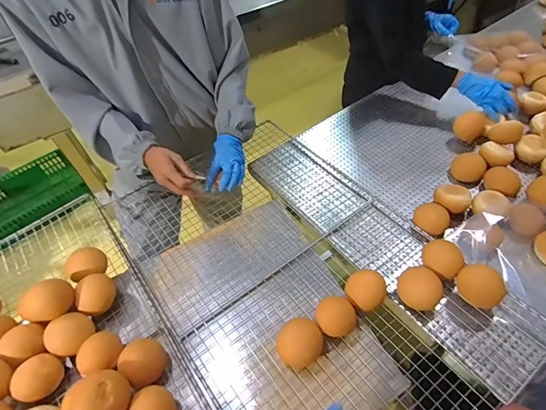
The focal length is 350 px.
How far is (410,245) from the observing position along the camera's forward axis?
0.758 meters

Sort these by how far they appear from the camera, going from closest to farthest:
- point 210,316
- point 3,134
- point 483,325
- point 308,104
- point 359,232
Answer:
point 483,325
point 210,316
point 359,232
point 3,134
point 308,104

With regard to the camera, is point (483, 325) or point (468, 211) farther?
point (468, 211)

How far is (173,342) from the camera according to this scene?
0.687m

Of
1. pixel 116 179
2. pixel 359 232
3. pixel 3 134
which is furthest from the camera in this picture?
pixel 3 134

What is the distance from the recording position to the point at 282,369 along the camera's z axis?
0.629 meters

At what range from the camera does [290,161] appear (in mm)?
973

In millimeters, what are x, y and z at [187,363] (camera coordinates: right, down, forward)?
(-153, 286, 656)

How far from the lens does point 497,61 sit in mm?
1094

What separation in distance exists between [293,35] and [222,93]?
1133mm

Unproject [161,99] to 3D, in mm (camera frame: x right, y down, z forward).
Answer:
(-273, -261, 901)

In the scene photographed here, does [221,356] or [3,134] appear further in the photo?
[3,134]

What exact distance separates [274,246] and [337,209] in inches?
7.00

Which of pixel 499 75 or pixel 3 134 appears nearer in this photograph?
pixel 499 75

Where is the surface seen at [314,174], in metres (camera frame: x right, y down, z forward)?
(0.111, -0.081, 0.939)

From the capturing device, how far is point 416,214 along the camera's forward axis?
2.552 feet

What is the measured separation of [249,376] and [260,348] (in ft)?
0.162

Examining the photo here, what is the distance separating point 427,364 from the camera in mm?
585

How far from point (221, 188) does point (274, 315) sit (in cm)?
34.4

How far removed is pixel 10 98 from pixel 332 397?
1.534 m

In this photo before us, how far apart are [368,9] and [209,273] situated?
2.789ft

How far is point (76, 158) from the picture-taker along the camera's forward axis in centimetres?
162.3

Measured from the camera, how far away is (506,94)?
0.877 metres
